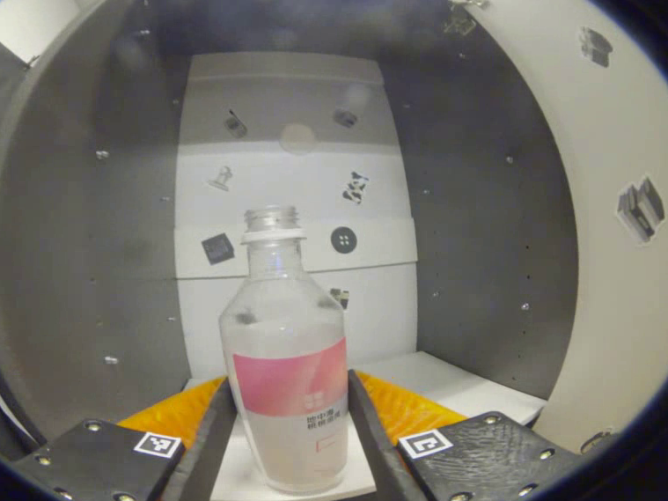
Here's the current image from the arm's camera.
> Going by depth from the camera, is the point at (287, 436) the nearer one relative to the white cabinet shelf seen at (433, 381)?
yes
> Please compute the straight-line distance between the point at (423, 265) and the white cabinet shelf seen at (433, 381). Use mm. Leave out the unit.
206
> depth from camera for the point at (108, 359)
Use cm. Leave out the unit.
14.0
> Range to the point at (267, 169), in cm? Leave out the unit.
41.3
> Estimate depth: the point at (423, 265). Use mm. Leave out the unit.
442
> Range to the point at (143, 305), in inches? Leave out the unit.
9.0
